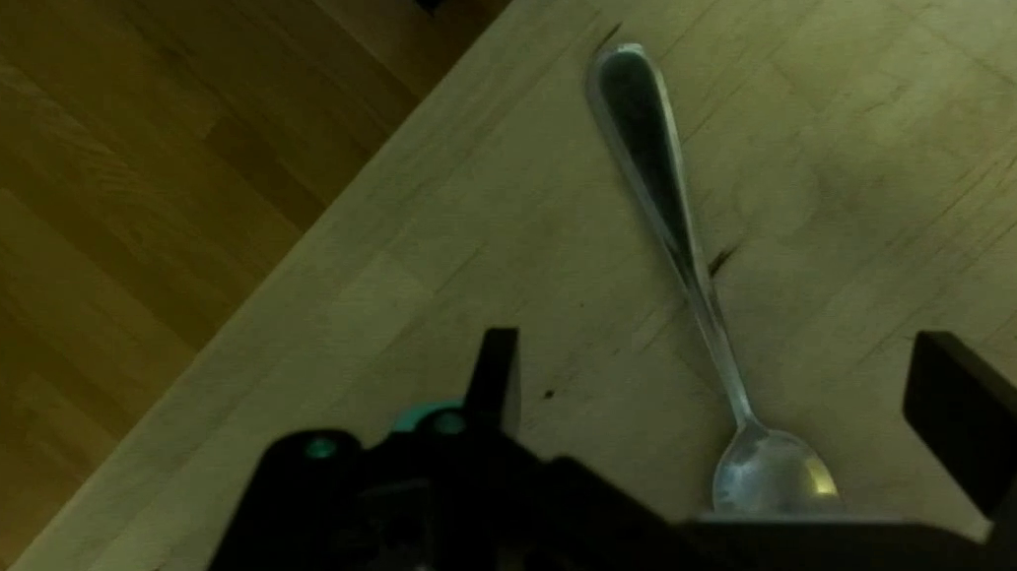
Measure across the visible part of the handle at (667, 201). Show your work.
Actual span ≈ 12.9 cm
Endpoints: (610, 49), (752, 423)
Span in pixels = √((752 - 610)² + (423 - 49)²) = 400 px
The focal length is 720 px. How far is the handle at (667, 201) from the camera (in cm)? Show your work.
Depth = focal length · actual span / span in pixels = 720 · 12.9 / 400 = 23.2 cm
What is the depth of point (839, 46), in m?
0.219
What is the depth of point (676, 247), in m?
0.232
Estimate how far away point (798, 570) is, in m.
0.086
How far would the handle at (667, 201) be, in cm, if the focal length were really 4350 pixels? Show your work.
Depth = focal length · actual span / span in pixels = 4350 · 12.9 / 400 = 140.3 cm
